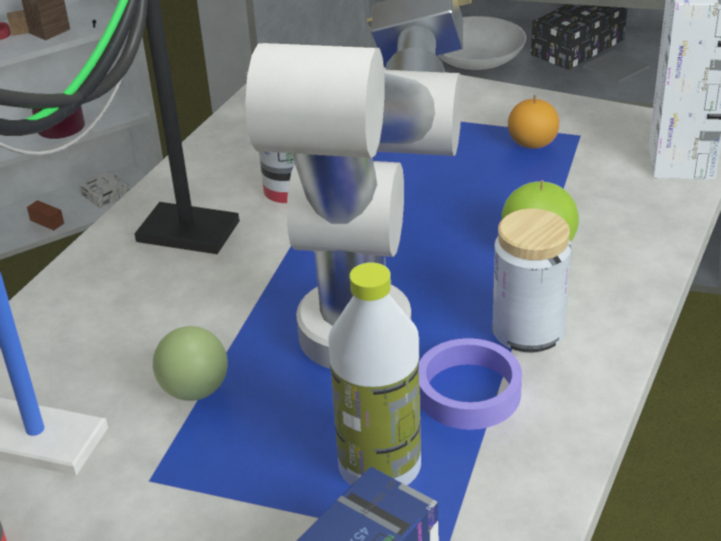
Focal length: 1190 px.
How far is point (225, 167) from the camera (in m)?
1.390
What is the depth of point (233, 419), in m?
1.052
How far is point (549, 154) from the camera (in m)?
1.379
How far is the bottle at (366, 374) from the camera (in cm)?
93.0
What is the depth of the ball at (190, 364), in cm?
104.5
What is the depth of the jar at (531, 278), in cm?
109.8
